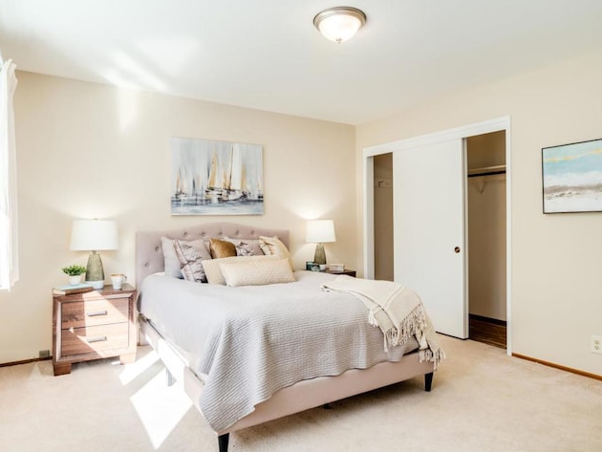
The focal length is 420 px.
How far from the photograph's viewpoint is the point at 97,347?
3.28 m

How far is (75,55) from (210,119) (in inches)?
54.6

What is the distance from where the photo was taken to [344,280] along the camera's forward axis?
3084mm

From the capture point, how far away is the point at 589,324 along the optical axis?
10.3 ft

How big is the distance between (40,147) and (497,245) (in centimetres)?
472

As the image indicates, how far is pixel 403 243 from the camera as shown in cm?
472

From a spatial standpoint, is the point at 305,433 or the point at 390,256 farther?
the point at 390,256

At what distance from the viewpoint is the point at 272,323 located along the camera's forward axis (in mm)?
2151

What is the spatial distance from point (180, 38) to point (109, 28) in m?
0.43

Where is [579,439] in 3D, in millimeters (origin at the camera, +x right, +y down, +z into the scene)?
(1451, 1110, 2184)

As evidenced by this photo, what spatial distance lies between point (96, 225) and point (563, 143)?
3.74 meters

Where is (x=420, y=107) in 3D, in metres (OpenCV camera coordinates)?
(1.27, -1.25, 4.45)

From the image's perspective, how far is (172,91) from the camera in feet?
12.9

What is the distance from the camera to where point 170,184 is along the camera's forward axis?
405 centimetres

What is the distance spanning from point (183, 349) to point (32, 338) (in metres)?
1.85

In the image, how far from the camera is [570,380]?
3.02 meters

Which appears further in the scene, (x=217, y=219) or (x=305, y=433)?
(x=217, y=219)

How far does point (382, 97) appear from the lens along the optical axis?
417 centimetres

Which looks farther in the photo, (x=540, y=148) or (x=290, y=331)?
(x=540, y=148)

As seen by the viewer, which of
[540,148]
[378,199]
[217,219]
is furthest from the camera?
[378,199]

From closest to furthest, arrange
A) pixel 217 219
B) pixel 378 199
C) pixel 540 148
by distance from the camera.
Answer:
1. pixel 540 148
2. pixel 217 219
3. pixel 378 199

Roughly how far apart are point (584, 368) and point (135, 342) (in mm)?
3469

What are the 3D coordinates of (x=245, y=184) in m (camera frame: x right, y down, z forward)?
(-0.59, -0.43, 4.46)
